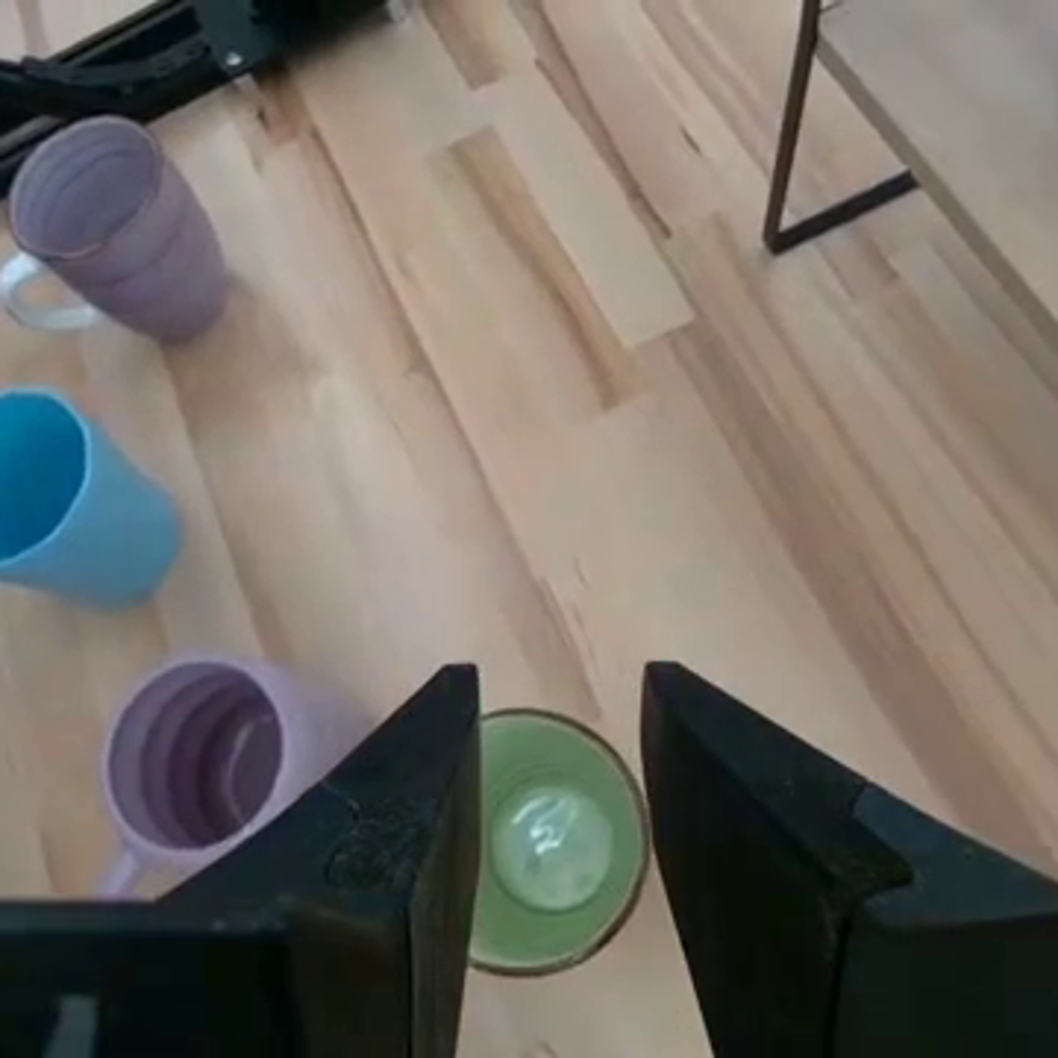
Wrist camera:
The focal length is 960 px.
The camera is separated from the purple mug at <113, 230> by 496 mm.
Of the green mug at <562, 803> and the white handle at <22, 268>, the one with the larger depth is the white handle.
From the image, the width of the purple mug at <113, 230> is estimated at 101 mm.
